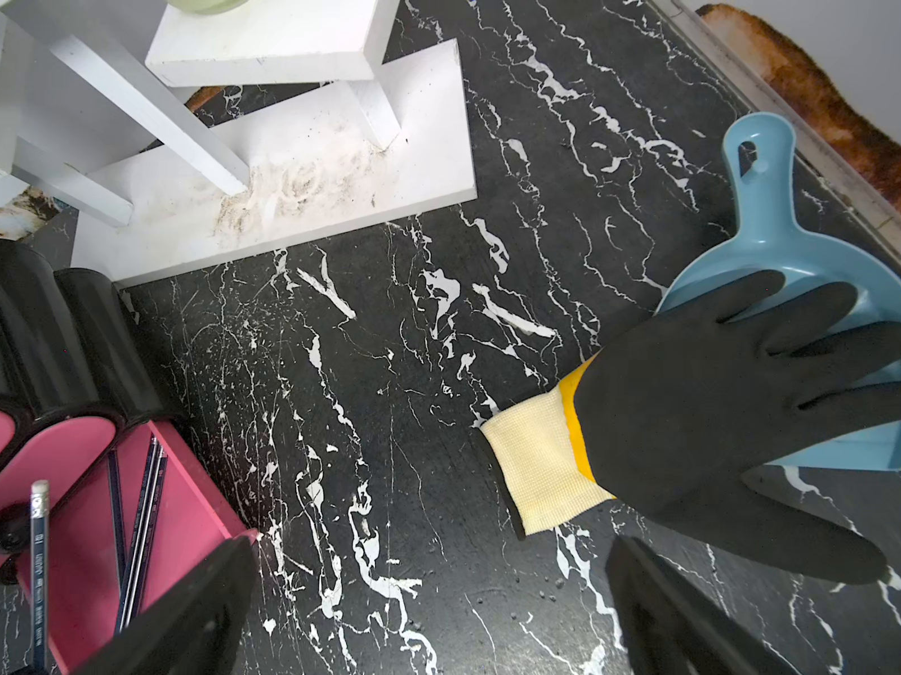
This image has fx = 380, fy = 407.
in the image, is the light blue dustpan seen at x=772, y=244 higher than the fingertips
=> yes
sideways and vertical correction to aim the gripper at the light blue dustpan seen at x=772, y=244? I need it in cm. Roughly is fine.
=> right: 21, then up: 3
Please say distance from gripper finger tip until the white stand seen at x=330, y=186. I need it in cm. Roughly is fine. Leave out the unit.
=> 33
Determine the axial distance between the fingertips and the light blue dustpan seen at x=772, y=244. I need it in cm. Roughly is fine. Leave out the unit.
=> 18
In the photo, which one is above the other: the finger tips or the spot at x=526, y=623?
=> the finger tips
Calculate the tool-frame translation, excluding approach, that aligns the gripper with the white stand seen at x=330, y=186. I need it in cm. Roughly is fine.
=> left: 10, then up: 5
